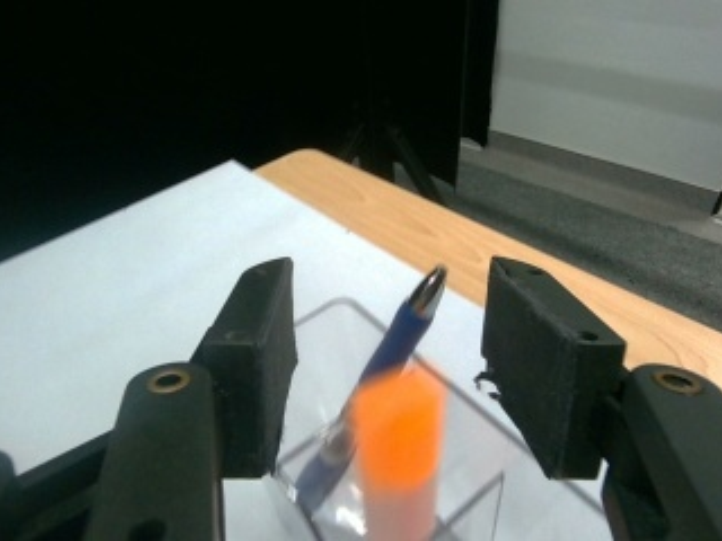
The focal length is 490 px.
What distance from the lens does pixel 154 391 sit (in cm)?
6.4

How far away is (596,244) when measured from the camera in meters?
1.37

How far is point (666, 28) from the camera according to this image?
4.112ft

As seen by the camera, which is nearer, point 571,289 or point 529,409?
point 529,409

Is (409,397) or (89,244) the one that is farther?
(89,244)

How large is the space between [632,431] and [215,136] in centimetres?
109.4

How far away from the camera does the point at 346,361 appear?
200 millimetres

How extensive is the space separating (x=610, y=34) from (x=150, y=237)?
1419mm

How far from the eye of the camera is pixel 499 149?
182.6cm

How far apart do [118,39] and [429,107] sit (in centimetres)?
78.5

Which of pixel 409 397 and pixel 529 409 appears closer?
pixel 529 409

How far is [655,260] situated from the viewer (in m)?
1.30

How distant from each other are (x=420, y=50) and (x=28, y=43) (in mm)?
867

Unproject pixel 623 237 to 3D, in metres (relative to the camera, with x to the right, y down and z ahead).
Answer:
(0.732, -0.091, 1.384)

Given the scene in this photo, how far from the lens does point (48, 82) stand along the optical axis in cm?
77.4

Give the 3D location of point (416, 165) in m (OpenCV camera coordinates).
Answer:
(0.157, -0.300, 1.408)

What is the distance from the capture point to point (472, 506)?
15.6cm
